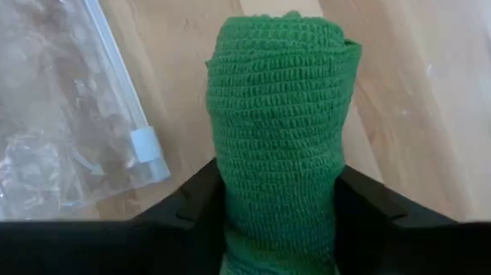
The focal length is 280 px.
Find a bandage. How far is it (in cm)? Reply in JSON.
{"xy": [279, 131], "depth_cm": 7.5}
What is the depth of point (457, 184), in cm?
14.4
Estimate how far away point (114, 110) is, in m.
0.122
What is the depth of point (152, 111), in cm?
12.4
